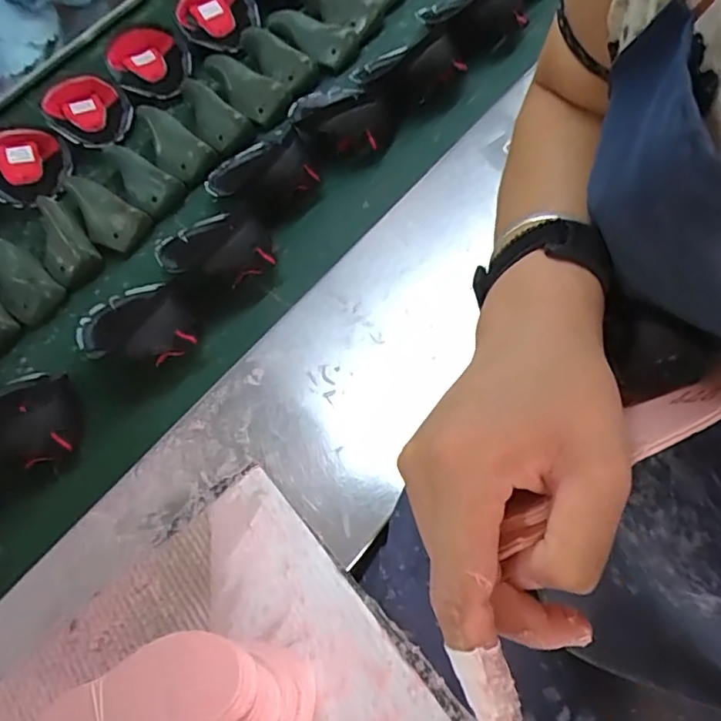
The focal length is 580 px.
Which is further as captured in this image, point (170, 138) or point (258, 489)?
point (170, 138)

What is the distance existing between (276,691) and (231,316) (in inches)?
16.12

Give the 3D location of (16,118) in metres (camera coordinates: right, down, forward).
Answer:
(-0.626, -0.441, 1.047)

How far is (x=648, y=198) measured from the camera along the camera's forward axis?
8.06 inches

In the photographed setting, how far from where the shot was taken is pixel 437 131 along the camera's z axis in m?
0.781

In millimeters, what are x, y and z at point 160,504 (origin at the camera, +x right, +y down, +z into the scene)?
(-196, 141, 563)

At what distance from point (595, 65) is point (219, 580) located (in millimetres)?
472

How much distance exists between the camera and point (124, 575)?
0.526 metres

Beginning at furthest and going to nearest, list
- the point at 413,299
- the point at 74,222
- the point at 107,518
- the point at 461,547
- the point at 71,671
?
1. the point at 74,222
2. the point at 413,299
3. the point at 107,518
4. the point at 71,671
5. the point at 461,547

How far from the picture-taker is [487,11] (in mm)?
798

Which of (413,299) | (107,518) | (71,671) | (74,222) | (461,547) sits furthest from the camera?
(74,222)

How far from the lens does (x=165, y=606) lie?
1.658ft

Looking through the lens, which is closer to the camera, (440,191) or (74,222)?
(440,191)

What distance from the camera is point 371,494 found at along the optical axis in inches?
20.60

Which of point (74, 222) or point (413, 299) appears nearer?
point (413, 299)

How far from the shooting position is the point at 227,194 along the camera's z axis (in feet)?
2.391

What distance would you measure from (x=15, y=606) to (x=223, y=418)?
0.258 metres

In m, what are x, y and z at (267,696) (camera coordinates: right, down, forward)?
(-0.063, 0.229, 0.391)

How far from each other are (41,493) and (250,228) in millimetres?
383

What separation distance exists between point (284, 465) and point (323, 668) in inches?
7.00

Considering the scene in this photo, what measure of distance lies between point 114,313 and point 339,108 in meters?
0.392

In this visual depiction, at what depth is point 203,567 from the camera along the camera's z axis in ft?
1.684

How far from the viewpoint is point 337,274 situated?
2.142 feet
